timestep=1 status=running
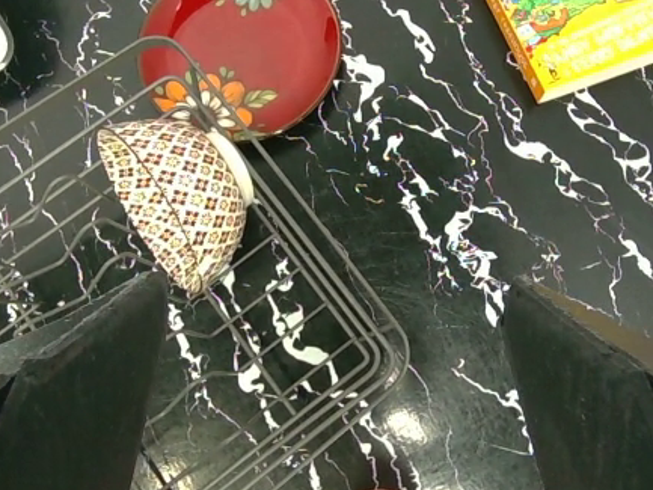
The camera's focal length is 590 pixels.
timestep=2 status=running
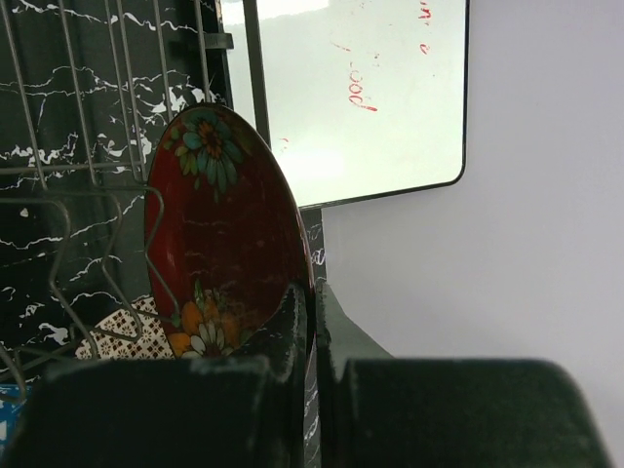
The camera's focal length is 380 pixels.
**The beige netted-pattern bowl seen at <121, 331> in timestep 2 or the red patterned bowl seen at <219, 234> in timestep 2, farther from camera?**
The beige netted-pattern bowl is deeper.

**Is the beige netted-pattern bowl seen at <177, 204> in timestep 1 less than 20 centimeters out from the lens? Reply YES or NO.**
NO

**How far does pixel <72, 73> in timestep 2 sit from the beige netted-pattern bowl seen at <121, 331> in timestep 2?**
approx 18.2 centimeters

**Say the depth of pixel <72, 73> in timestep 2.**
Maybe 24.8 centimeters.

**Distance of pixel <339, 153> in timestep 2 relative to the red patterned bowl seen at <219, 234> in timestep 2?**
I get 25.2 centimeters.

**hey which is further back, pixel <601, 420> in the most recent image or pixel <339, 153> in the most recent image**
Pixel <601, 420> in the most recent image is more distant.

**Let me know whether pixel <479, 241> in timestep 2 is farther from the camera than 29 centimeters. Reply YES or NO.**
YES

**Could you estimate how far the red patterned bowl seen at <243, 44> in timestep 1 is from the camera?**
The camera is 45.9 centimeters from the red patterned bowl seen at <243, 44> in timestep 1.

